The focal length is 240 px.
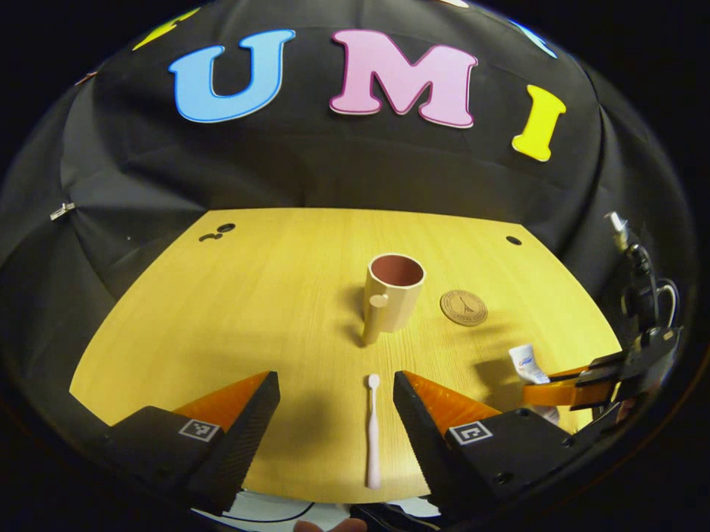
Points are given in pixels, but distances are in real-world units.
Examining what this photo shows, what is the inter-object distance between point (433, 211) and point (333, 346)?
1.827 feet

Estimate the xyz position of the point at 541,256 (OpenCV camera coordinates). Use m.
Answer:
(0.563, -0.036, 0.549)

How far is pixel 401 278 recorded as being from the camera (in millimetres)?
352

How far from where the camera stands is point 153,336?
266mm

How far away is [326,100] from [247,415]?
0.626 m

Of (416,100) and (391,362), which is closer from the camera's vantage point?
(391,362)

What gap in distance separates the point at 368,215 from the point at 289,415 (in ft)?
1.955

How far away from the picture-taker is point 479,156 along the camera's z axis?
1.730ft

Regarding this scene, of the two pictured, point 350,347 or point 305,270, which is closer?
point 350,347

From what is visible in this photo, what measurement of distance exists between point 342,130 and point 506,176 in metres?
0.491

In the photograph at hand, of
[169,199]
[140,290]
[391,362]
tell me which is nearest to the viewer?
[391,362]

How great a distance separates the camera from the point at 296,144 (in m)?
0.514

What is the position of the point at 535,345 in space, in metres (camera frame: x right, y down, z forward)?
(0.319, 0.152, 0.301)

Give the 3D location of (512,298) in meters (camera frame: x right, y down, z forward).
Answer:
(0.323, 0.071, 0.402)

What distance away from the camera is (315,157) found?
21.56 inches

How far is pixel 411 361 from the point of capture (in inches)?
11.51

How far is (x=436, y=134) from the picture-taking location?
0.493 metres

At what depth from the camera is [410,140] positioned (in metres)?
0.514

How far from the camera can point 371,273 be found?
11.98 inches

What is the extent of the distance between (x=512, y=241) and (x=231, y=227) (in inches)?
32.56

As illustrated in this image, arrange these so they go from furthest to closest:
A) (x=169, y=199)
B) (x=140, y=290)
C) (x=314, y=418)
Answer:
1. (x=169, y=199)
2. (x=140, y=290)
3. (x=314, y=418)

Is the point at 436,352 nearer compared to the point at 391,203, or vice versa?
the point at 436,352

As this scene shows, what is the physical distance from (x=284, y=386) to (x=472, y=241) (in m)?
0.576
